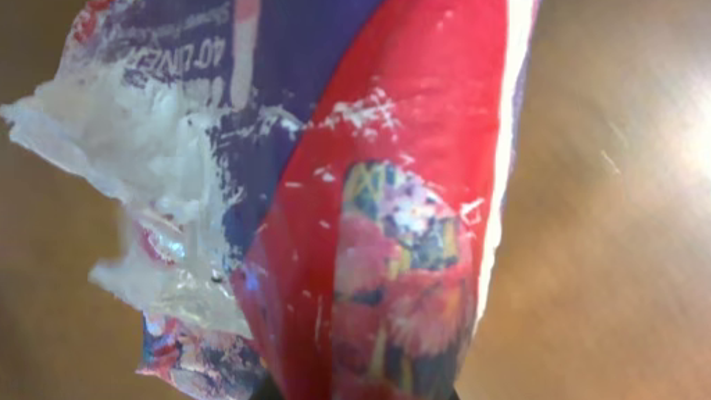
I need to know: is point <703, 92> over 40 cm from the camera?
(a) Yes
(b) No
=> (b) No
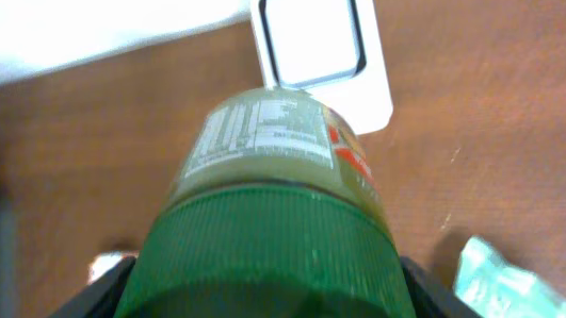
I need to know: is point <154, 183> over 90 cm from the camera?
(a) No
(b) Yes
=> (a) No
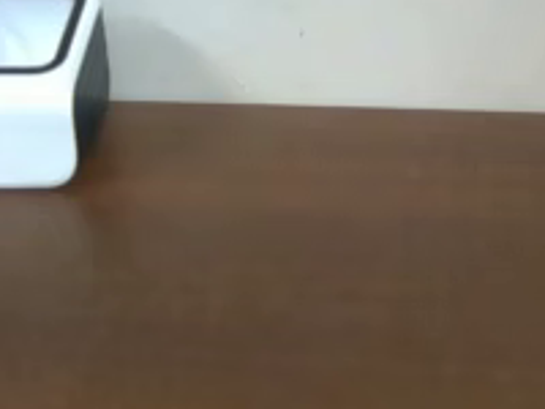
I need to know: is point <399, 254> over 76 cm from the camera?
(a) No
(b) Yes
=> (a) No
